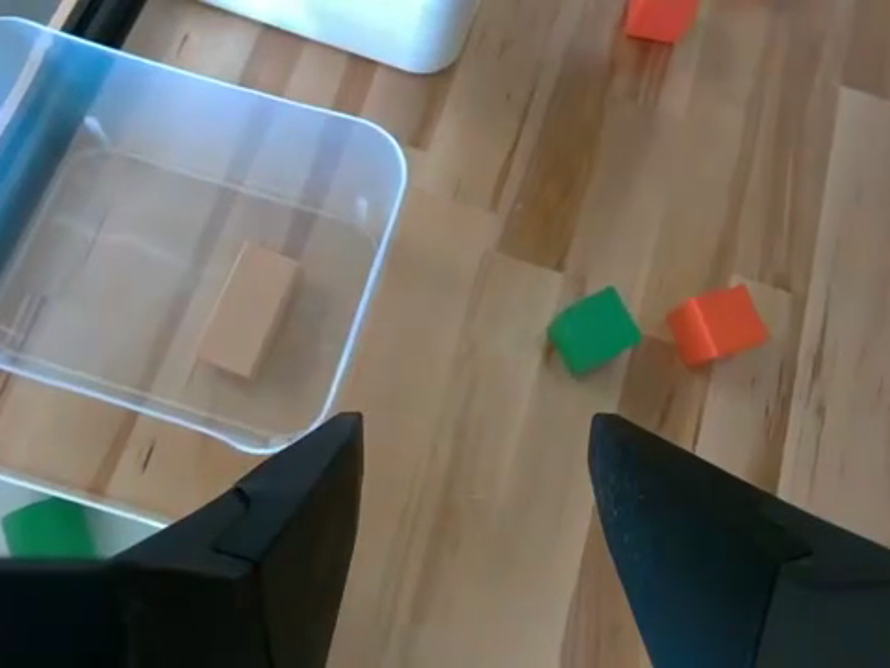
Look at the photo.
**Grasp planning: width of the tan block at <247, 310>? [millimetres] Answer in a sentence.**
From the image, the width of the tan block at <247, 310> is estimated at 33 millimetres.

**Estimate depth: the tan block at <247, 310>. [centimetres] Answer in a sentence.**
From the viewpoint of this photo, the tan block at <247, 310> is 28.9 centimetres away.

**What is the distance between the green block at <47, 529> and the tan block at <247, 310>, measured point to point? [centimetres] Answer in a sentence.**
The estimated distance from the tan block at <247, 310> to the green block at <47, 529> is 12.4 centimetres.

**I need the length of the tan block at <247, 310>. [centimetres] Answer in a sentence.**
A ruler laid along the tan block at <247, 310> would read about 6.3 centimetres.

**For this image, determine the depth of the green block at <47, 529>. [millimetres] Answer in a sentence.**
The green block at <47, 529> has a depth from the camera of 246 millimetres.

